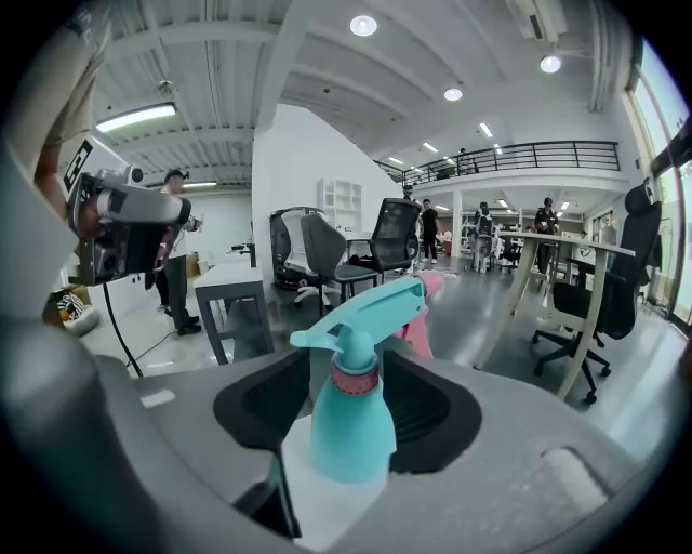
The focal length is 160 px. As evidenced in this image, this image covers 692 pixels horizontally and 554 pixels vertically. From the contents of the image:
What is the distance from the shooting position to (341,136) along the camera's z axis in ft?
10.053

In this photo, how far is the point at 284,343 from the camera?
0.978 m

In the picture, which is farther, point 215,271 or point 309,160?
point 309,160

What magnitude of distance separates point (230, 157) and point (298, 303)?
143.28 inches

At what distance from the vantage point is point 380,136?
5965 millimetres

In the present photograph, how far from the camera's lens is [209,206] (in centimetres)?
366.3

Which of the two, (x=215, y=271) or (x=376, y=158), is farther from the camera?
(x=376, y=158)

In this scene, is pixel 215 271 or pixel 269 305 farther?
pixel 269 305

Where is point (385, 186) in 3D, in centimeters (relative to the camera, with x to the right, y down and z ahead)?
(102.5, -231.8, 401.2)

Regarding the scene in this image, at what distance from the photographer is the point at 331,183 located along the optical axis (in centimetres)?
307.2

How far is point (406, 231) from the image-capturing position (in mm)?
1393

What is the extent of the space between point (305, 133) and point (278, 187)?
1343 millimetres

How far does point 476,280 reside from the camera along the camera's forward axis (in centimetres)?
223.1

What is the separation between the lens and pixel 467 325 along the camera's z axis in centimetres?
111.7

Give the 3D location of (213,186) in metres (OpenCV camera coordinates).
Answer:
(-3.827, -2.478, 3.568)

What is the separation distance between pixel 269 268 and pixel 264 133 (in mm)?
1970

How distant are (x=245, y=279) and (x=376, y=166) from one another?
13.962ft
